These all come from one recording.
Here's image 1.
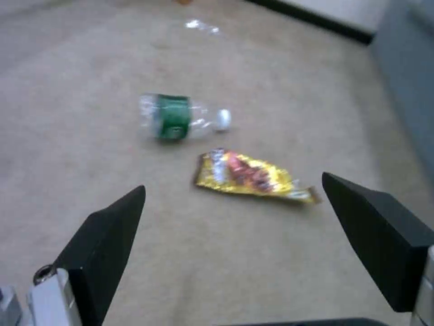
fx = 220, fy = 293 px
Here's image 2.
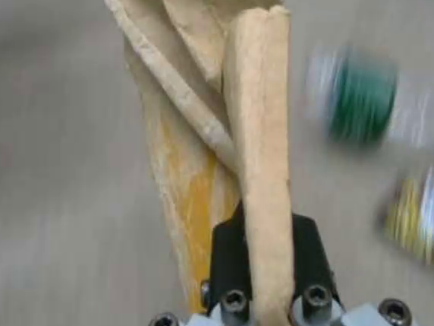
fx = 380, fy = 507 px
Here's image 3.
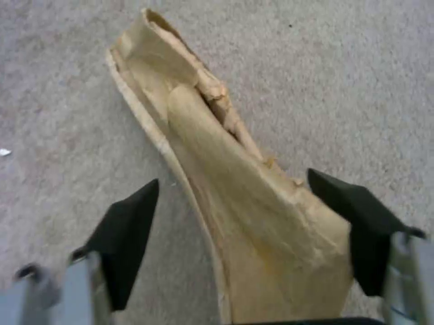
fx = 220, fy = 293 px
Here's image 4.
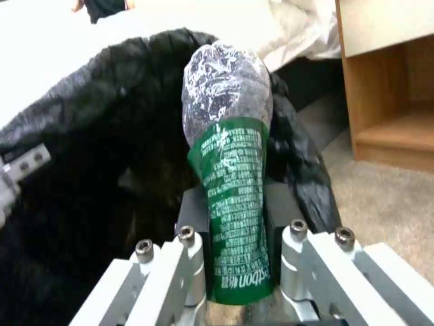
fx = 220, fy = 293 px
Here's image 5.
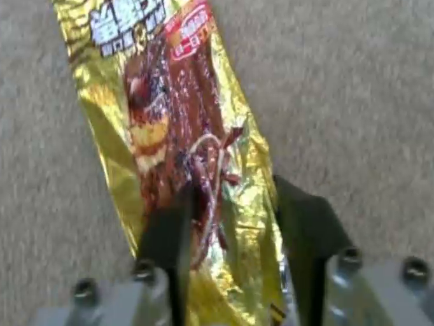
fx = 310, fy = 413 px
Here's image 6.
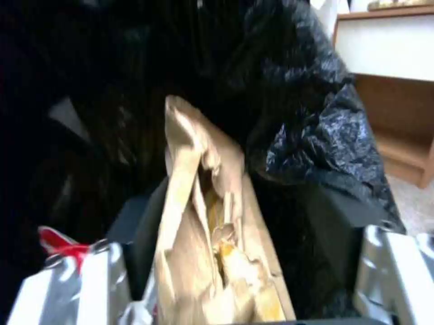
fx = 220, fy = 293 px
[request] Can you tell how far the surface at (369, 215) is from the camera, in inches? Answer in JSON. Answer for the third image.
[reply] {"value_in": 3.5}
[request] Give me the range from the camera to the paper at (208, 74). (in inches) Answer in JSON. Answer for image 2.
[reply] {"value_in": 5.5}
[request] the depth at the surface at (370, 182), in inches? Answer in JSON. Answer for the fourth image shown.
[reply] {"value_in": 25.7}
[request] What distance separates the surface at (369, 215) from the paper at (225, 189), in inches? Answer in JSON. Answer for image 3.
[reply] {"value_in": 2.5}
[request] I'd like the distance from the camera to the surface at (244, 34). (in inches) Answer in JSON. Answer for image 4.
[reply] {"value_in": 23.6}
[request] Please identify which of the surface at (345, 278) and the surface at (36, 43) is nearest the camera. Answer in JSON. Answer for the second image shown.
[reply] {"value": "surface at (345, 278)"}
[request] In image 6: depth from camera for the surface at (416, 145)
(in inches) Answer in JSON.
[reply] {"value_in": 33.9}
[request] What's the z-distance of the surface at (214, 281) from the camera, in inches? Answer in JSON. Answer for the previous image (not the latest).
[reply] {"value_in": 4.3}
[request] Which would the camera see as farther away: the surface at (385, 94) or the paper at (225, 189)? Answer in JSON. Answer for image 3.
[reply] {"value": "surface at (385, 94)"}
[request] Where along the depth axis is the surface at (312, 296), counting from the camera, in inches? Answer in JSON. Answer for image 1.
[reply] {"value_in": 11.6}
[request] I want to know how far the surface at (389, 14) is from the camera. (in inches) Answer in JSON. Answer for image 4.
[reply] {"value_in": 22.2}
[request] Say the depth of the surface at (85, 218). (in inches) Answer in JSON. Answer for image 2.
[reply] {"value_in": 12.6}
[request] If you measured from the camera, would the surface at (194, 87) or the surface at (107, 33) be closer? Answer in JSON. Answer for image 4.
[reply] {"value": "surface at (194, 87)"}
